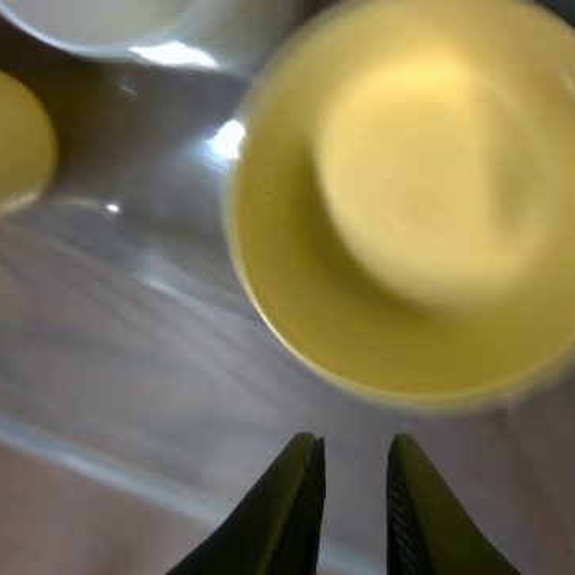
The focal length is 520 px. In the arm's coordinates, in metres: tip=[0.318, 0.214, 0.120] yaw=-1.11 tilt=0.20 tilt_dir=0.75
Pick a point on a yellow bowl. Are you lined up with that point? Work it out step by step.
Yellow bowl: pixel (420, 356)
Spot straight below the gripper: (366, 320)
Offset right in the picture ≈ 0.019 m
Offset up in the picture ≈ -0.011 m
Picture right, in the arm's axes = (cos(yaw), sin(yaw)) = (cos(-1.11), sin(-1.11)) = (0.445, -0.896)
Picture up, in the arm's axes = (-sin(yaw), cos(yaw)) = (0.896, 0.445)
Move = offset right × picture right + offset up × picture up = 0.019 × (0.445, -0.896) + (-0.011) × (0.896, 0.445) = (-0.001, -0.022) m
Target = tip + move = (0.318, 0.214) + (-0.001, -0.022) = (0.317, 0.192) m
Length of the move = √((-0.001)² + (-0.022)²) = 0.022 m
Lined up (within 0.02 m)? 0.022 ≥ 0.02, so no
